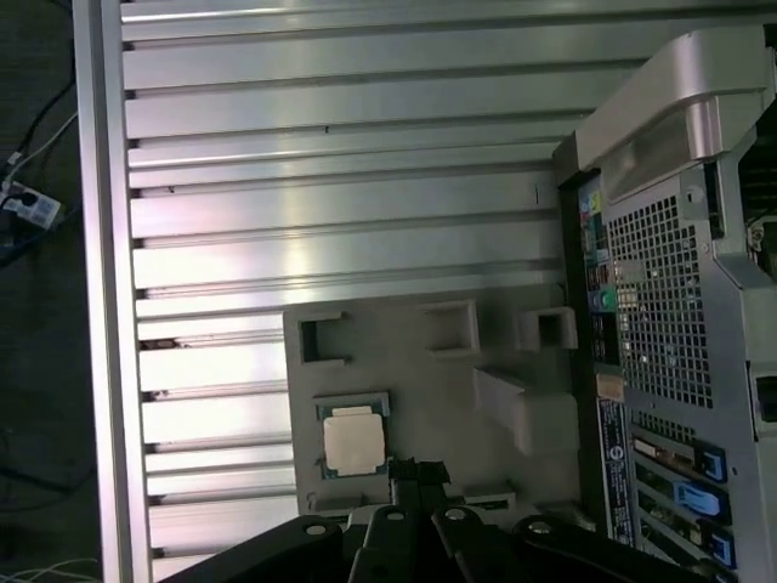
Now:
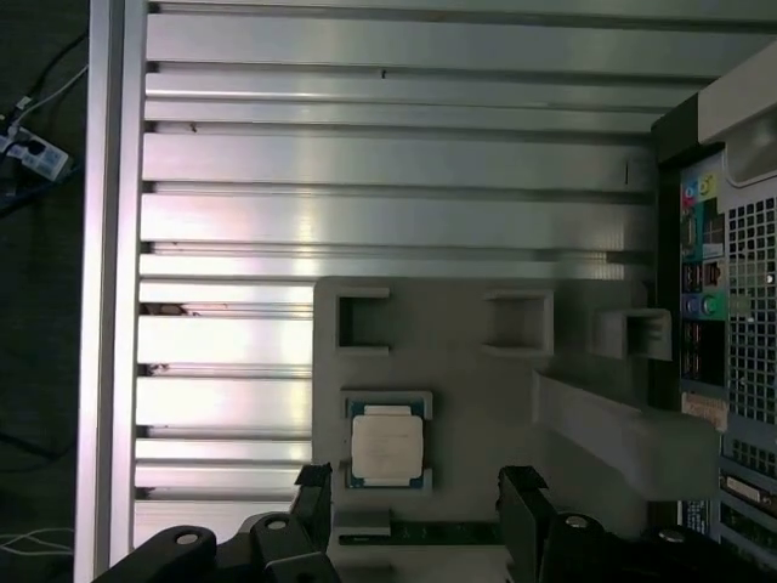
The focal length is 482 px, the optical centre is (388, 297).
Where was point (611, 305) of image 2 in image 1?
[532, 306]
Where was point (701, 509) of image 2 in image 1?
[621, 469]
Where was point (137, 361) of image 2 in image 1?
[141, 390]
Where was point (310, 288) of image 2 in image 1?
[279, 315]
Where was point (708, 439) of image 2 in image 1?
[570, 407]
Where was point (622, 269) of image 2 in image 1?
[540, 274]
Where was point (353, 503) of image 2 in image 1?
[330, 491]
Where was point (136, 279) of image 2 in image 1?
[134, 322]
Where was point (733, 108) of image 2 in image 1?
[596, 144]
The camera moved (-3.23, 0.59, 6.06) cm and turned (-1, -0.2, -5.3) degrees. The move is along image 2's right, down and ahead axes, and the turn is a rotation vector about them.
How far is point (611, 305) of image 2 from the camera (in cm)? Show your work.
Same point in image 1: (532, 306)
Lens distortion: small
Corrected for the turn = (532, 306) rotated by (1, 0.2, 5.3) degrees = (533, 311)
Disparity in x = 533 - 611 = -78 px
Pixels from centre = 533 - 388 = 145 px
Depth = (focal length * move right - pixels from centre * move ahead) / disparity = (482 * (-3.23) - 145 * 6.06) / (-78) = (-1556.86 - 878.7) / (-78) = -2435.56 / (-78) = 31.2 cm
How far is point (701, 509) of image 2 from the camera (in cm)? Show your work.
Same point in image 1: (621, 469)
Lens distortion: small
Corrected for the turn = (621, 469) rotated by (1, 0.2, 5.3) degrees = (605, 481)
Disparity in x = 605 - 701 = -96 px
Pixels from centre = 605 - 388 = 217 px
Depth = (focal length * move right - pixels from centre * move ahead) / disparity = (482 * (-3.23) - 217 * 6.06) / (-96) = (-1556.86 - 1315.02) / (-96) = -2871.88 / (-96) = 29.9 cm
